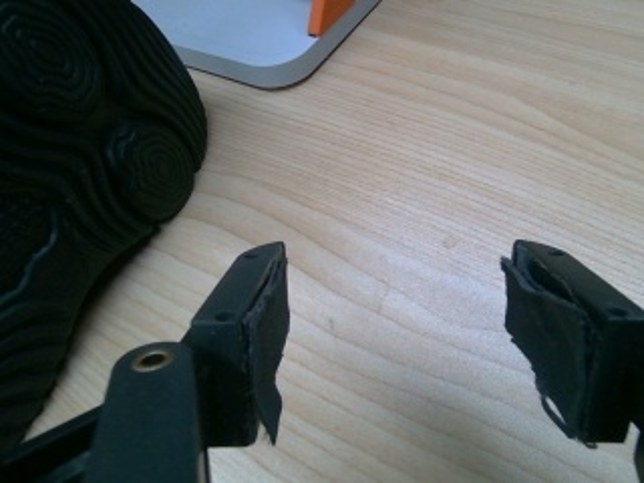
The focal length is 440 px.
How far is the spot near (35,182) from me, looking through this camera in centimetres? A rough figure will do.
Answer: 14 centimetres
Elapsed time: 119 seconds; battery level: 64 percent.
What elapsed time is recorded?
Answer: 119 seconds.
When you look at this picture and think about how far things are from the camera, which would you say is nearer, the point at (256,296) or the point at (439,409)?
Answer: the point at (256,296)
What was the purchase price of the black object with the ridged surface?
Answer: The price of that object cannot be determined from the photo.
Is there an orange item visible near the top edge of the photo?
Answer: Yes, part of an orange item is visible near the top edge.
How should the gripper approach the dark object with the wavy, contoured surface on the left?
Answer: The gripper should move to the left, align its open jaws around a narrower section of the object, and close gently.
